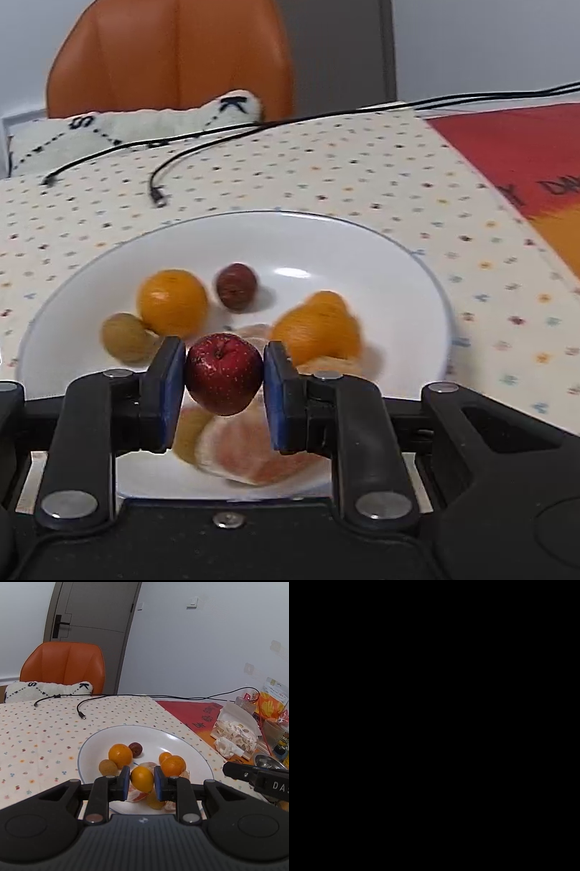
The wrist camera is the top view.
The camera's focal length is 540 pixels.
check: width of the dark red fruit at pixel <236, 284> < 40 mm? Write 1 for yes and 0 for no. Answer: 1
How far would I have to move to get from the peeled citrus at pixel <248, 455> to the brownish-green fruit at pixel <127, 339> in a straight line? Answer: 105 mm
